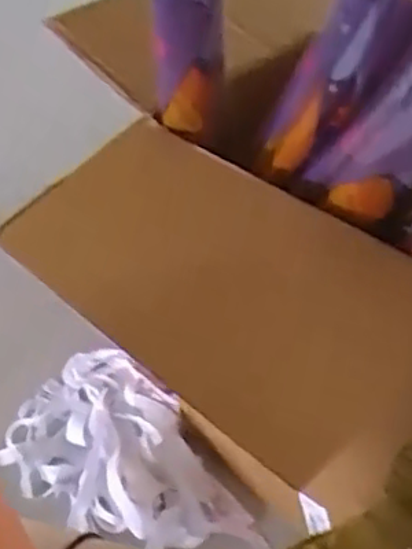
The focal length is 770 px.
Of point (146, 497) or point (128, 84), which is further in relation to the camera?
point (146, 497)

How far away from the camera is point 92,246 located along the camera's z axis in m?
0.785

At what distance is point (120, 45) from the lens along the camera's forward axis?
0.789 metres

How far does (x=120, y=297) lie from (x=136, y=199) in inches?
3.89

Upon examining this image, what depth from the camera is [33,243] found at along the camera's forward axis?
2.649ft

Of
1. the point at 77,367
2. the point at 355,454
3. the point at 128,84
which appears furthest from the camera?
the point at 77,367

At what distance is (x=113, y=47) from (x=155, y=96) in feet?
0.258

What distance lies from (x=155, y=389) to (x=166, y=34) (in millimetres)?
519

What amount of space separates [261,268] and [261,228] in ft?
0.118

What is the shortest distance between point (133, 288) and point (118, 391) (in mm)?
357

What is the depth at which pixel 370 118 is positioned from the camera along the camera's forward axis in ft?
2.163

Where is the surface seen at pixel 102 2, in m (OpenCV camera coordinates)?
(-0.105, -0.277, 0.783)

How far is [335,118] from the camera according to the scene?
674 mm

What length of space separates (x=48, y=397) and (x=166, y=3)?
0.648 metres

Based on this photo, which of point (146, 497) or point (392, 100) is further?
point (146, 497)

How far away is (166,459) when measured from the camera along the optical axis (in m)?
1.028

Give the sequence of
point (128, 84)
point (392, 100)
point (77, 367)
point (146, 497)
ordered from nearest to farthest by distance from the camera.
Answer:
point (392, 100) → point (128, 84) → point (146, 497) → point (77, 367)

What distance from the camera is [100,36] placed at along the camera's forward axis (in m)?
0.816

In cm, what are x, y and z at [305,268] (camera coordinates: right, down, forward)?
(8.3, -0.5, 64.7)

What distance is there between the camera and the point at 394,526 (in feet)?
1.881

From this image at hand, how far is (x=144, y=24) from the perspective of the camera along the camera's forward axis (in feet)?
2.385

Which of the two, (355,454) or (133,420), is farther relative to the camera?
(133,420)

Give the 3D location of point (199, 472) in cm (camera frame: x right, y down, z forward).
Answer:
(-0.8, 25.8, 100.9)
